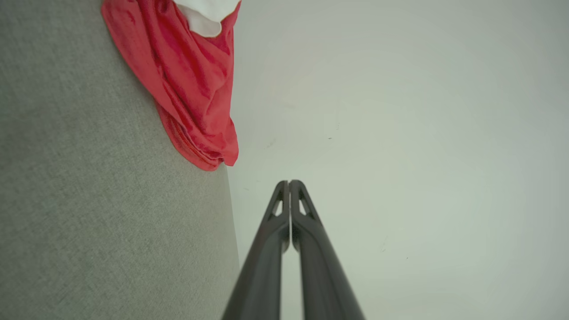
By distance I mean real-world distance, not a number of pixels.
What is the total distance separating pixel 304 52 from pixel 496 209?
2.409 ft

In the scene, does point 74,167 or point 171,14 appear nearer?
point 74,167

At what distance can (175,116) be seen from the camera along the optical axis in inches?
7.36

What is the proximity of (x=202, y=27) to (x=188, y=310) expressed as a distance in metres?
0.296

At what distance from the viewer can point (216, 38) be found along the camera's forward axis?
0.684 ft

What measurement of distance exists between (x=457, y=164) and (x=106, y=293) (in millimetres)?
744

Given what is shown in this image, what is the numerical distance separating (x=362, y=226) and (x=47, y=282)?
2.395ft

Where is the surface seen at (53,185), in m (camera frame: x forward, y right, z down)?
(0.109, -0.119, 0.016)

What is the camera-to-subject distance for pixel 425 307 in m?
0.877

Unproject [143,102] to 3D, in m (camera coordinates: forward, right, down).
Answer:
(0.171, -0.109, -0.040)

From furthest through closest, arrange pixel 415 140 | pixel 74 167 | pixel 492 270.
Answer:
pixel 492 270
pixel 415 140
pixel 74 167

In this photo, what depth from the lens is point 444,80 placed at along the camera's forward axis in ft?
1.621

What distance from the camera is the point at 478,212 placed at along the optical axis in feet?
2.111

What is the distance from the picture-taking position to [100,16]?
0.131 metres

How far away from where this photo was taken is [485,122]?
1.719 feet

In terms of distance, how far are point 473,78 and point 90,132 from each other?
2.223ft

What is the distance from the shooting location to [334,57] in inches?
19.41

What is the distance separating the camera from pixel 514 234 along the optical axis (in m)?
0.674

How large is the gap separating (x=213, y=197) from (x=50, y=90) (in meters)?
0.232

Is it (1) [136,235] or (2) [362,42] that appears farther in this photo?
(2) [362,42]

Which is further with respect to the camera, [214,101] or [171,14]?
[214,101]

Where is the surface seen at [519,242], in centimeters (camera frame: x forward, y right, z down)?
(68.7, 79.7, 29.8)

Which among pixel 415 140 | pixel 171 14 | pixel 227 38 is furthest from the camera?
pixel 415 140
